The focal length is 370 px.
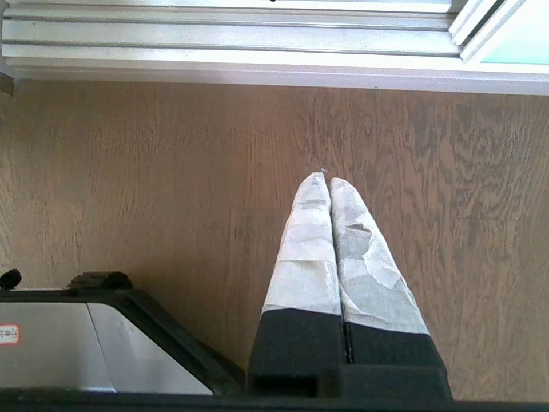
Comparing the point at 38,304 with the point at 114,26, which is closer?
the point at 38,304

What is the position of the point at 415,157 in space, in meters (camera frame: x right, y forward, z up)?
(0.253, 0.651, 0.086)

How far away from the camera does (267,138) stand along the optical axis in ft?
2.210

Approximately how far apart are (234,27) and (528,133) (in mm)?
545

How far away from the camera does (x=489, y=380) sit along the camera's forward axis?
0.636m

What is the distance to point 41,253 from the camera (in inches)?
27.74

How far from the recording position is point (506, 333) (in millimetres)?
635

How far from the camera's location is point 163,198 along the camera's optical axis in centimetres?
68.7

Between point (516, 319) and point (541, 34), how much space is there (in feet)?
1.532

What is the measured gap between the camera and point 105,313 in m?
0.421

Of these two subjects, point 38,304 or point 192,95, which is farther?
point 192,95

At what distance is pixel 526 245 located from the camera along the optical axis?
2.080 ft

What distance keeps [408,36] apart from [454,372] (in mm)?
585

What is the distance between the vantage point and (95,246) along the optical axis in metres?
0.696

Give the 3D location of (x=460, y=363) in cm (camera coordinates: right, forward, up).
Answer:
(33.4, 64.1, -28.2)

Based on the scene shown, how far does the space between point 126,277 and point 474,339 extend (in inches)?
24.79

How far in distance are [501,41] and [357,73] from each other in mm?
218

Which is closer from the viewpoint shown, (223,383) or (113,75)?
(223,383)

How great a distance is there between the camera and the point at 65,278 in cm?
69.9

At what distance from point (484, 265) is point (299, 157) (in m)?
0.384

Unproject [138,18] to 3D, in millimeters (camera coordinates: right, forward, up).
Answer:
(-226, 624, 312)
